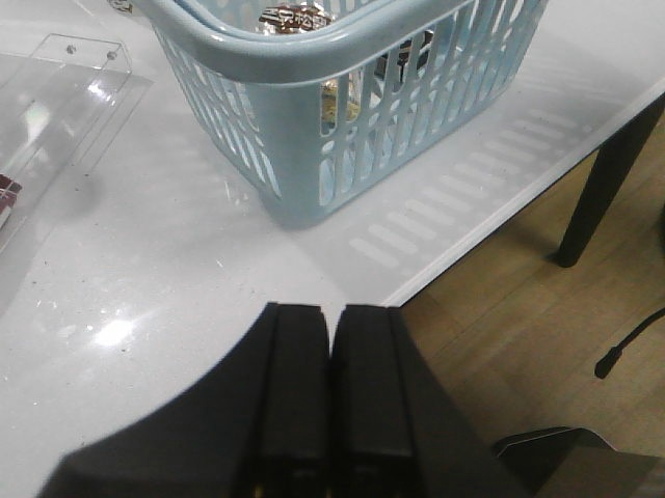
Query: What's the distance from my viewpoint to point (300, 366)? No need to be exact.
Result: Approximately 0.09 meters.
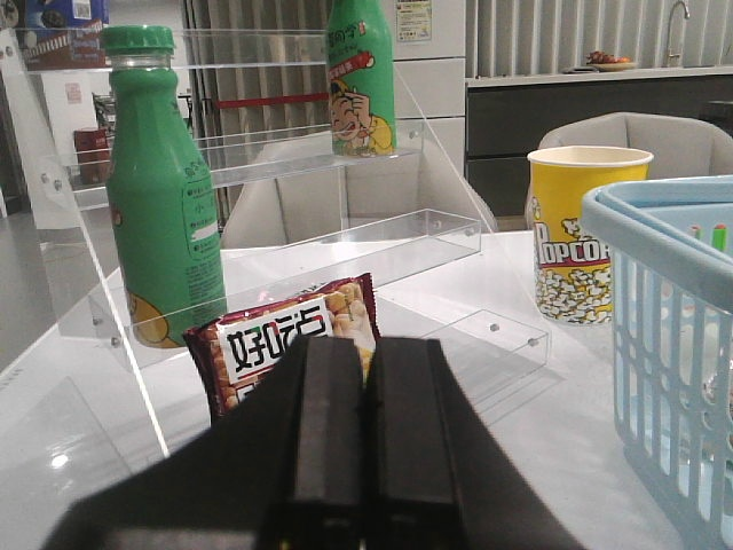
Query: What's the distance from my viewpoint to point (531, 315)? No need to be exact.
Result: Approximately 0.63 meters.
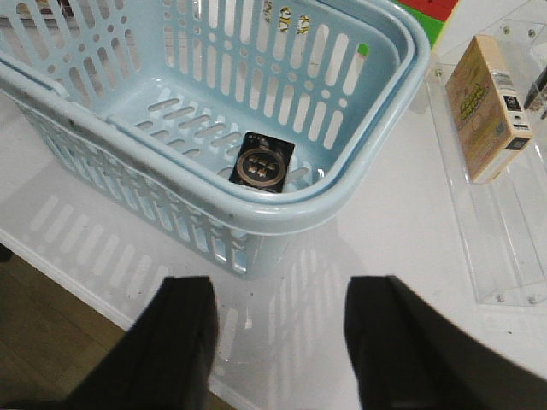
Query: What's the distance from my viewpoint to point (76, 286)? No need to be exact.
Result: Approximately 0.38 meters.
